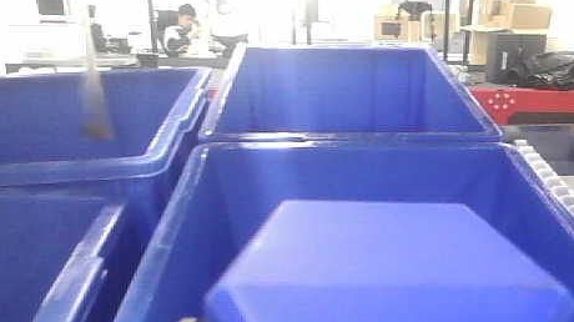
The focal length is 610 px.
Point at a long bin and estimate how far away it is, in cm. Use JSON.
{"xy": [330, 91], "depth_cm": 110.2}
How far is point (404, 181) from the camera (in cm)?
69.7
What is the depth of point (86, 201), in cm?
55.1
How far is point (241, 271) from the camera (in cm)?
8.2
